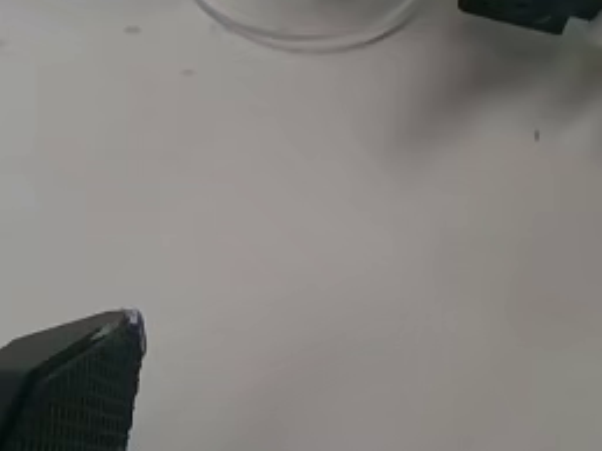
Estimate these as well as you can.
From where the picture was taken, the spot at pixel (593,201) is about 23.4 cm away.
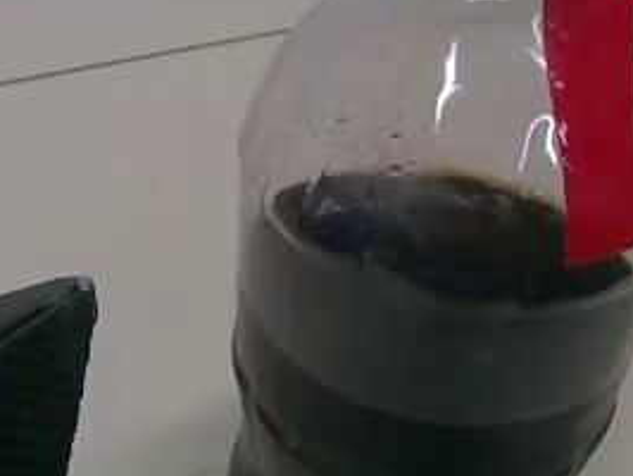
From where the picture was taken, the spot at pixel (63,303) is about 9.6 cm away.
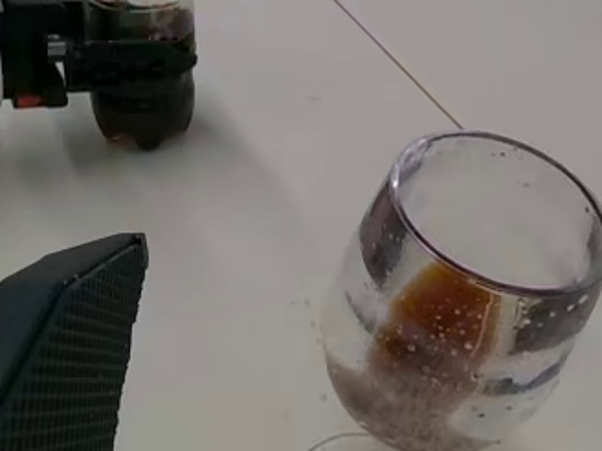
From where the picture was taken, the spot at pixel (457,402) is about 18.1 cm away.
